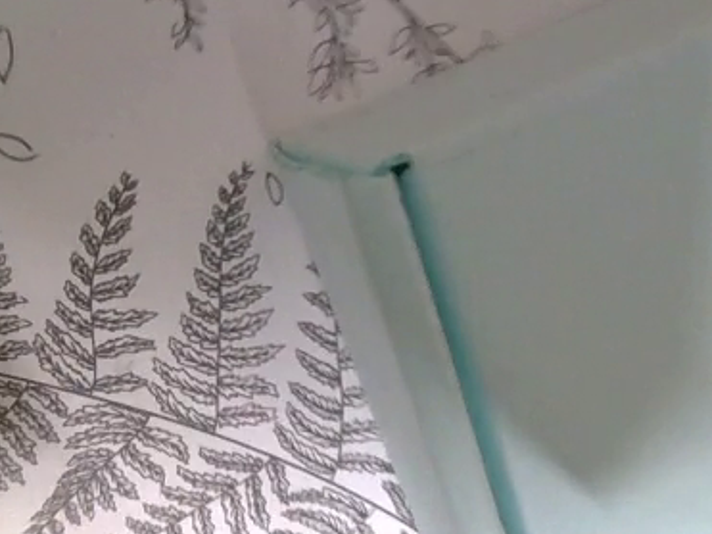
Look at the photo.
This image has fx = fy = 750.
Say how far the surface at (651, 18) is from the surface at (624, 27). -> 0.4 centimetres
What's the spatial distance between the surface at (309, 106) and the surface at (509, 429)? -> 5.9 centimetres
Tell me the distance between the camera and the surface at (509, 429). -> 9.7 centimetres
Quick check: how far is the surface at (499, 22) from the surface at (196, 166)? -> 5.7 centimetres
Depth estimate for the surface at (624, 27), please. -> 11.4 centimetres
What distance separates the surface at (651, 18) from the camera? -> 11.3 centimetres
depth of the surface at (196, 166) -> 11.6 centimetres
